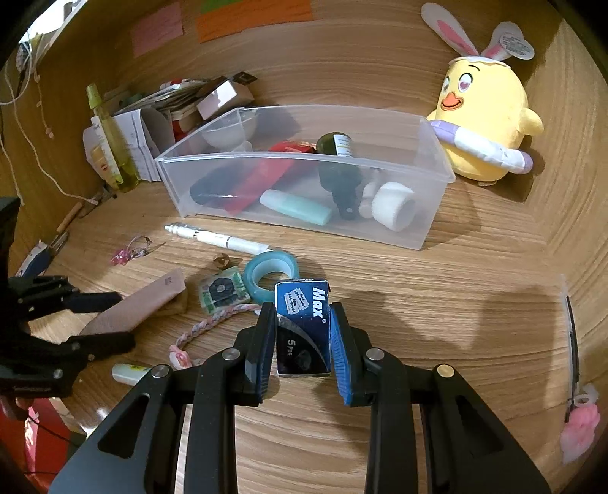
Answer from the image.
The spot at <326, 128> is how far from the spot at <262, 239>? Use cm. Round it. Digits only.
17

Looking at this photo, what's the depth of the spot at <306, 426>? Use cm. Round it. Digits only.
10

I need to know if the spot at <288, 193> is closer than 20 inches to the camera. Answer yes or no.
yes

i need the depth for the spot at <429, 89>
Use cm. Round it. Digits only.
26

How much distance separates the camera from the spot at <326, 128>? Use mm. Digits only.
271

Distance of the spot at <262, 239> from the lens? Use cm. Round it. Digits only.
21

